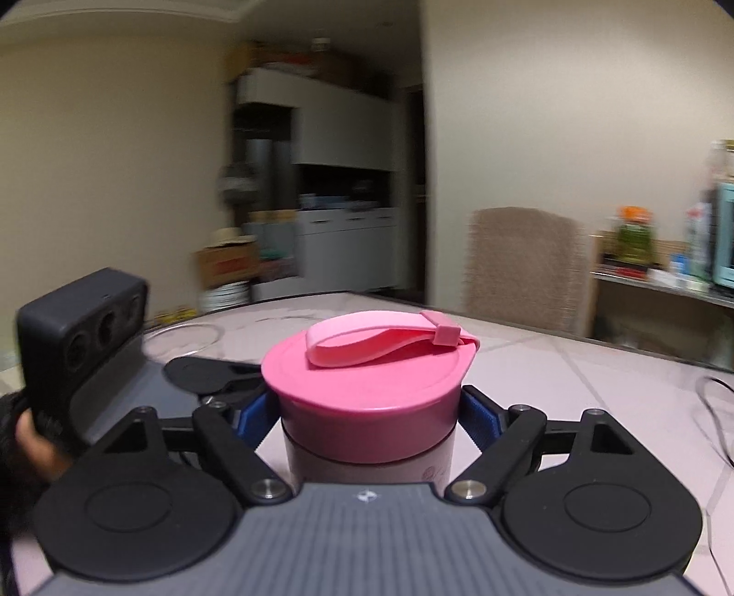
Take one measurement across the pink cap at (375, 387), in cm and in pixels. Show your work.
Actual size ≈ 7.0 cm
Endpoints: (270, 387), (460, 387)
Size in the image = 460 − 270 = 190 px
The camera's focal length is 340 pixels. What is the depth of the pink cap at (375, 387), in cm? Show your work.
Depth = focal length × actual size ÷ size in the image = 340 × 7.0 ÷ 190 = 12.5 cm
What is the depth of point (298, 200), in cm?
241.8
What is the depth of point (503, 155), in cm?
119.9
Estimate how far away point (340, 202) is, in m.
2.750
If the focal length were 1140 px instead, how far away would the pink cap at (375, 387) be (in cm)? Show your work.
Depth = focal length × actual size ÷ size in the image = 1140 × 7.0 ÷ 190 = 42.0 cm
